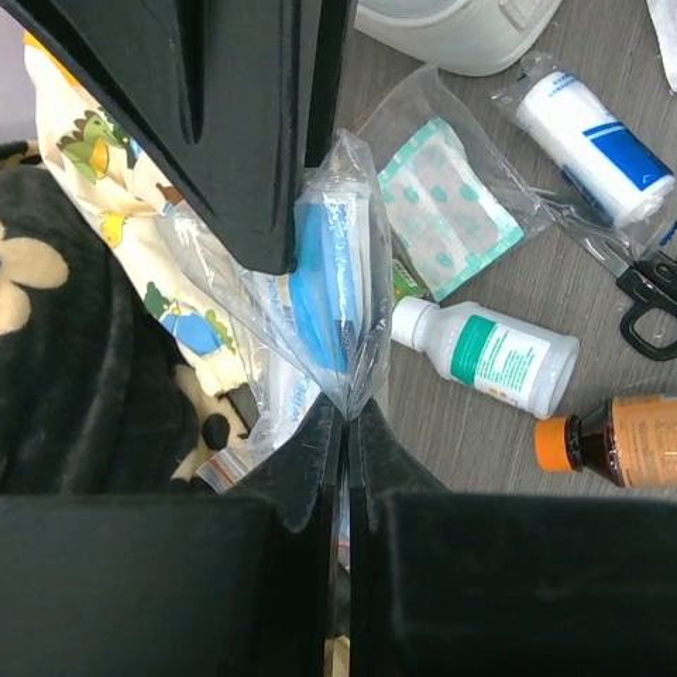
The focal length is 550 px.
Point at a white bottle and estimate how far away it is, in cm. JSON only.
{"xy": [514, 360], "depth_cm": 27.6}
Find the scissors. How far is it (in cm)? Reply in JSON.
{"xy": [652, 281], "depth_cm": 27.4}
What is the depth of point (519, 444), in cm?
32.5
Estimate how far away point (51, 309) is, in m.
0.36
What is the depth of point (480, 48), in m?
0.27
